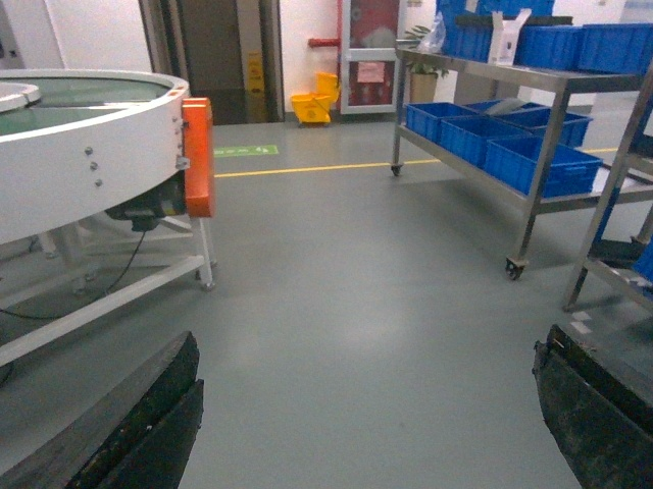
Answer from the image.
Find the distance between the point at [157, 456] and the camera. ~80 mm
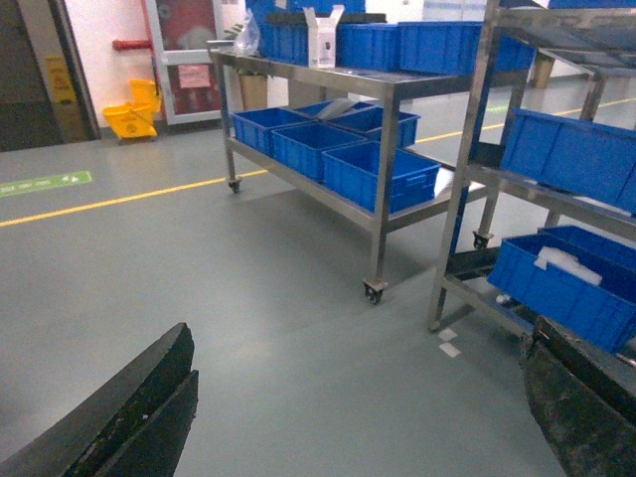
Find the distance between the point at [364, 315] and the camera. ~1677 mm
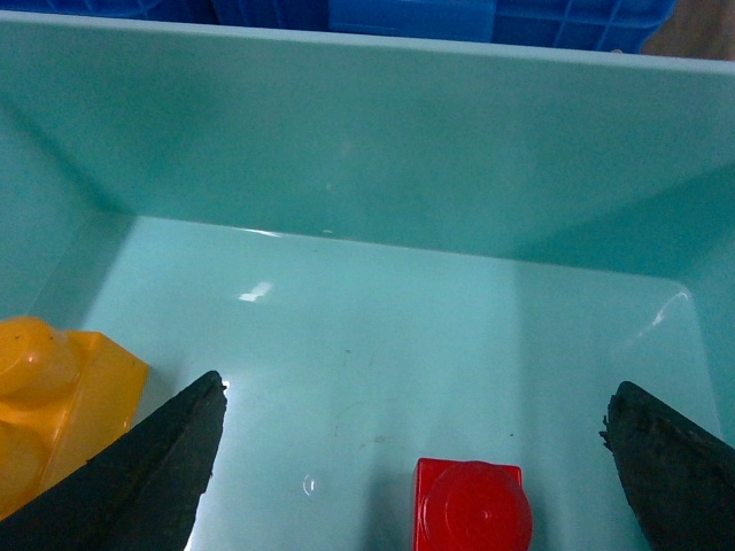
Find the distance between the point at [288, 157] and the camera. ~182 mm
